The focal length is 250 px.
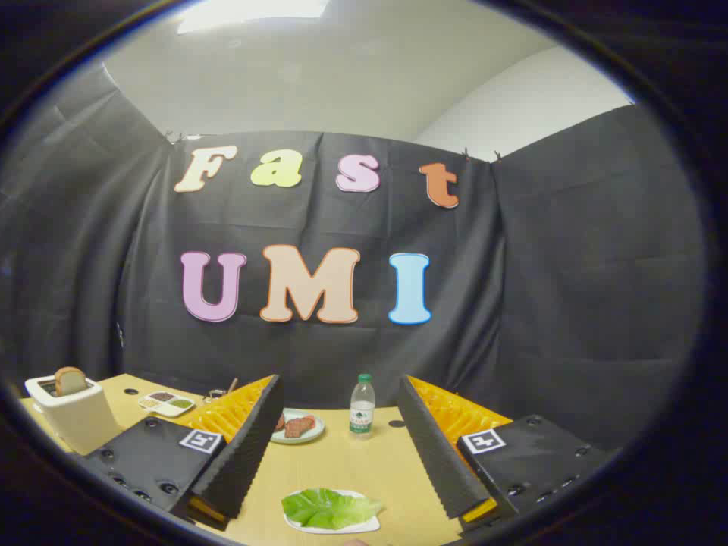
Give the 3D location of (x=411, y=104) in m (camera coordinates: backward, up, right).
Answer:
(-1.420, 1.450, 0.377)

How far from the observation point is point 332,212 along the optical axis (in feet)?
3.00

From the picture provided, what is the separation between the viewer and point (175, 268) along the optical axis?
78.5 cm

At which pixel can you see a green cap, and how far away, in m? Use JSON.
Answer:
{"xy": [365, 378], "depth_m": 0.533}

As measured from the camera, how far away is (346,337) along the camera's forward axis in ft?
2.81

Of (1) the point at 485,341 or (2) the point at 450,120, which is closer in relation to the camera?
(1) the point at 485,341

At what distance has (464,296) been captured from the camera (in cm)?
90.7

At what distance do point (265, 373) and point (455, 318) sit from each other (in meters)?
0.76

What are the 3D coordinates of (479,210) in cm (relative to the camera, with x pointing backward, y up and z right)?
(-100.4, 32.5, 52.2)

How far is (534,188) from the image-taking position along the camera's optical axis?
79.6 centimetres

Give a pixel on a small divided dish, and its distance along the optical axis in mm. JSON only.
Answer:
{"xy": [167, 405], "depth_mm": 437}

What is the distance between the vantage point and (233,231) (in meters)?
0.85

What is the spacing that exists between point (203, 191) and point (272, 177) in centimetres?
31.4

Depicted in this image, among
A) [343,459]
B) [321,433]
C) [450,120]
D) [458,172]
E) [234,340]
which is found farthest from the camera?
[450,120]

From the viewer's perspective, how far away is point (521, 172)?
2.788 feet

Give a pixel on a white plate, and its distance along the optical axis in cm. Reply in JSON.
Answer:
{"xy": [313, 434], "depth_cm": 48.9}

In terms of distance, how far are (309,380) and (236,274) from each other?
1.714ft

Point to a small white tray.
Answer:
(369, 525)

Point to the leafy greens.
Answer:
(328,507)

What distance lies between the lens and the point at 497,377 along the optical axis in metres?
0.87

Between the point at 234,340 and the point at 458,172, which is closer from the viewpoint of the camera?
the point at 234,340

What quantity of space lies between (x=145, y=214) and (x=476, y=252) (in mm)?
1457

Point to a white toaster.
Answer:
(73, 412)
